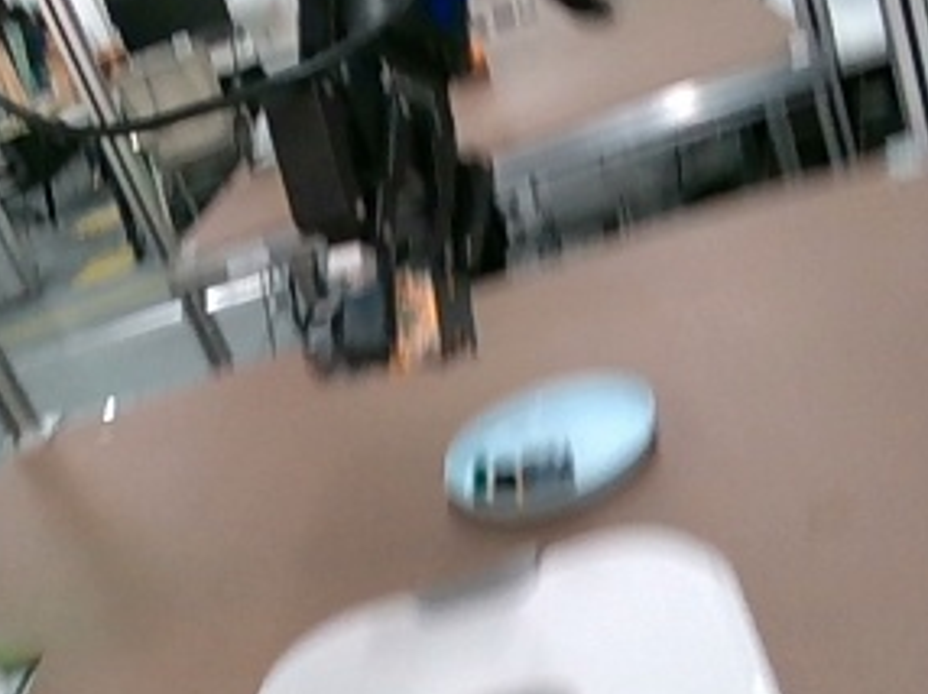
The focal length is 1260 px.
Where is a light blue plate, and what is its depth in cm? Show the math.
Location: (566, 442)
Edge pixels: (449, 492), (654, 410)
Apparent size = √((654 − 449)² + (492 − 410)²) = 221 px
True size ≈ 17.9 cm
Depth = focal length × true size / apparent size = 1260 × 17.9 / 221 = 102.1 cm
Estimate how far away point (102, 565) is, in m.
1.167
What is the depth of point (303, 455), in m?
1.228
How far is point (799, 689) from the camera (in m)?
0.698
